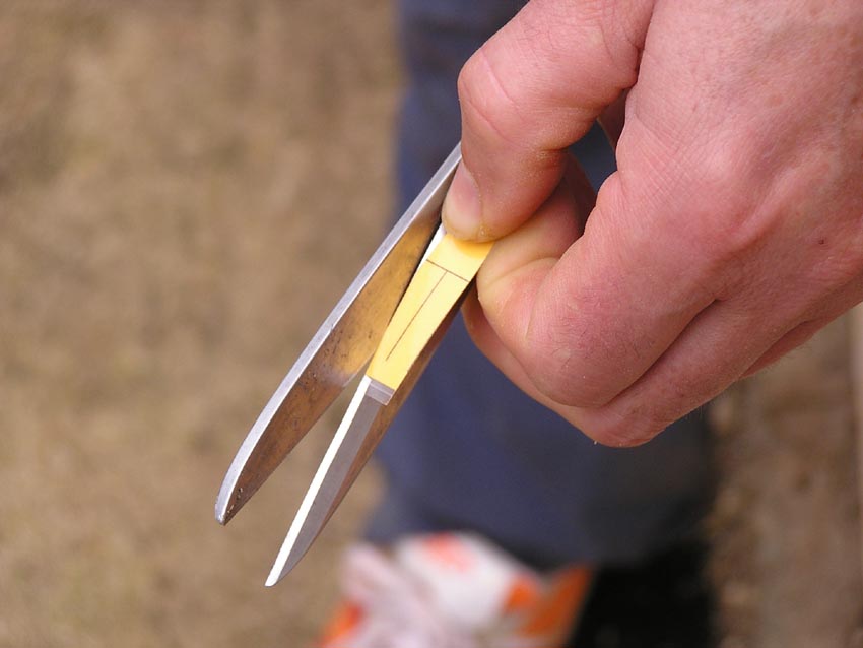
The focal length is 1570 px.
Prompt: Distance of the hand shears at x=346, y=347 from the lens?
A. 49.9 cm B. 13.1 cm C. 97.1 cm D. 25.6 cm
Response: D

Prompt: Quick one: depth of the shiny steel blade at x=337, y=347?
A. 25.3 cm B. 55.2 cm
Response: A

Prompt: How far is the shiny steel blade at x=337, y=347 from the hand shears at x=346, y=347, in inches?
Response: 0.1 in

